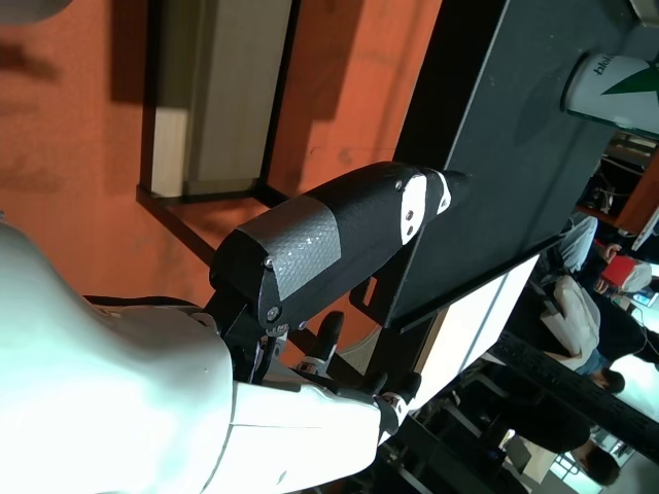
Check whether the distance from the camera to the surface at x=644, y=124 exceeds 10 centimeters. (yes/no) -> yes
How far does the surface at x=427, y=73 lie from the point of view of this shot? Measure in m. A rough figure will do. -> ~0.24 meters
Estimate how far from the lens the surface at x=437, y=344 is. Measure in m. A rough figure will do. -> ~0.42 meters
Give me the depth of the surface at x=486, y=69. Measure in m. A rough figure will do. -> ~0.23 meters
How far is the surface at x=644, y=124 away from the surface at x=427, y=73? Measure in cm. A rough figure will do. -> ~20 centimeters
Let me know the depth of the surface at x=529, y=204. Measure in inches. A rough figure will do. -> ~16 inches
